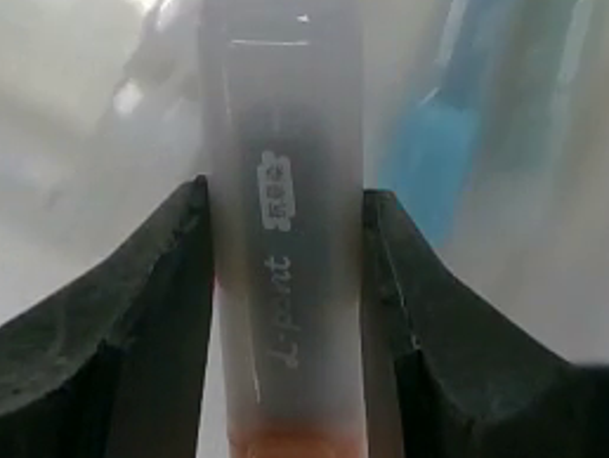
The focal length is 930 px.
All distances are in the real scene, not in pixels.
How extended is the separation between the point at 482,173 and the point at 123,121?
0.118 meters

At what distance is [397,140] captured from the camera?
26.1 centimetres

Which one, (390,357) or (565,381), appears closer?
(565,381)

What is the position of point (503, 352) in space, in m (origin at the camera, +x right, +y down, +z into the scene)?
(0.018, 0.011, 0.083)

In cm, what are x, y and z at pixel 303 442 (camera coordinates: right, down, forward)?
(0.0, 3.3, 15.3)

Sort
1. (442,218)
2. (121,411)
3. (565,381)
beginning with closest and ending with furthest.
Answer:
(565,381) < (121,411) < (442,218)

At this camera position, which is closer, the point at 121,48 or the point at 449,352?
the point at 449,352

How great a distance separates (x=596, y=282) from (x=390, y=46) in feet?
0.280

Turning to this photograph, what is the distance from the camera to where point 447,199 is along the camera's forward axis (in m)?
0.256

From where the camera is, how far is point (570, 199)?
26.4 cm

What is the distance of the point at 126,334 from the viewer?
8.8 centimetres

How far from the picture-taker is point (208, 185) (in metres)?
0.141

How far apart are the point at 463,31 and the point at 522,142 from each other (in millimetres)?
40

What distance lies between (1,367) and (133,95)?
0.383 feet

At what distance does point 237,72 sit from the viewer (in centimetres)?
13.0

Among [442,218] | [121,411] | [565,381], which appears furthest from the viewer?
[442,218]

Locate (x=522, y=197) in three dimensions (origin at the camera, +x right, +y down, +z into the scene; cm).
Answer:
(6.4, -1.0, 27.1)

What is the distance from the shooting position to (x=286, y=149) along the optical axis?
13.4 cm

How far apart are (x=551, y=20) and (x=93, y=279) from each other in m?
0.196

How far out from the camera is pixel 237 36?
0.128 metres

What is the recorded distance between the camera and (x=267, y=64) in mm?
129

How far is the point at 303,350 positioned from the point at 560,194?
0.471 feet
